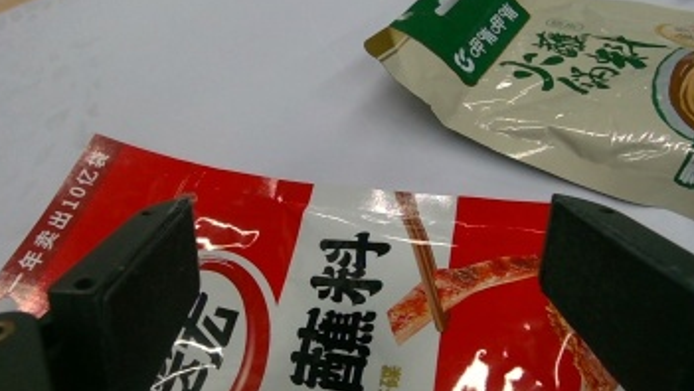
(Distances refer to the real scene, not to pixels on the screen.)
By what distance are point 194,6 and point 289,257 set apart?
0.204 meters

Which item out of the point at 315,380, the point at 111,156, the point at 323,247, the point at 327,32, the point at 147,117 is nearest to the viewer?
the point at 315,380

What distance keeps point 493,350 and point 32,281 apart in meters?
0.162

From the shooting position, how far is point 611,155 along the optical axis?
166mm

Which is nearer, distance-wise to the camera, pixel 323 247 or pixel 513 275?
pixel 513 275

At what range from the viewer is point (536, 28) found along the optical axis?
22.0 cm

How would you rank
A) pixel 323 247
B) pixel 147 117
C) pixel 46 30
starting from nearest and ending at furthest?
pixel 323 247 → pixel 147 117 → pixel 46 30

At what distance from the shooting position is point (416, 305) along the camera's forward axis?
0.451ft

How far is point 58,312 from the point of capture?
6.1 centimetres

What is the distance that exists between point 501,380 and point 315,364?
0.182 ft

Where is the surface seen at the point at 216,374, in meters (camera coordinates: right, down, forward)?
(-0.044, 0.060, 0.142)

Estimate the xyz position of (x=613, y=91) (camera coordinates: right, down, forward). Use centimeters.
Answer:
(10.9, -4.2, 18.0)

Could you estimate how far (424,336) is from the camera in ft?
0.430

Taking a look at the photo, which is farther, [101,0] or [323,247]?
[101,0]

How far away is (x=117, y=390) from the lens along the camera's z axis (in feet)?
0.214

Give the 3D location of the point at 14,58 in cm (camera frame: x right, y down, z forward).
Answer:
(-22.0, -9.1, 27.0)

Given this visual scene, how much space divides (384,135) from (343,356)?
0.334 ft

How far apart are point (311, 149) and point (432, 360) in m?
0.108

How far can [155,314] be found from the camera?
3.01 inches

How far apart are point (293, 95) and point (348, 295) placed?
116 millimetres

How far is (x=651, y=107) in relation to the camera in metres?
0.169

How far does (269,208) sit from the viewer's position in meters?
0.176

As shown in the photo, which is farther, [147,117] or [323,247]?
[147,117]
